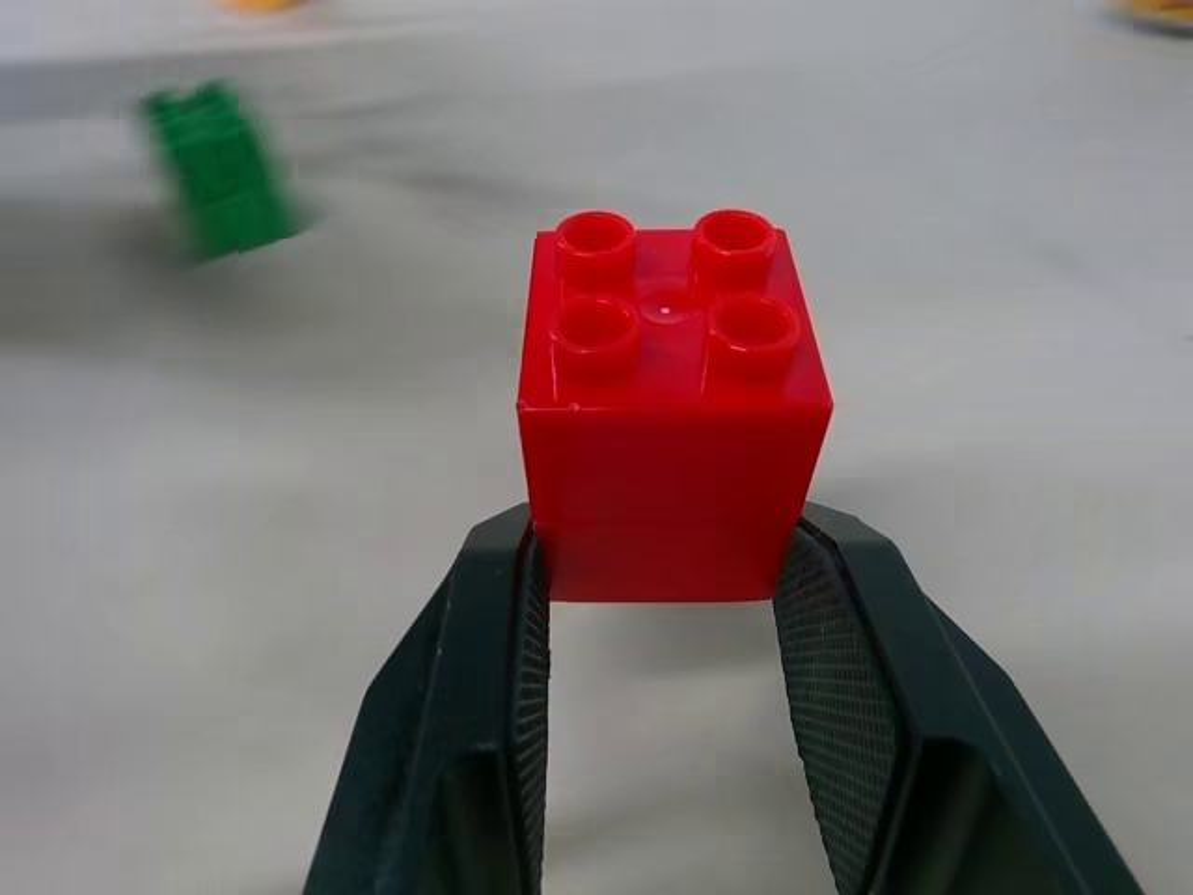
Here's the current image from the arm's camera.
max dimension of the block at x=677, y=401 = 4.6 cm
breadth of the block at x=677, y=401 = 3.0 cm
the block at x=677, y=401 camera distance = 7.3 cm
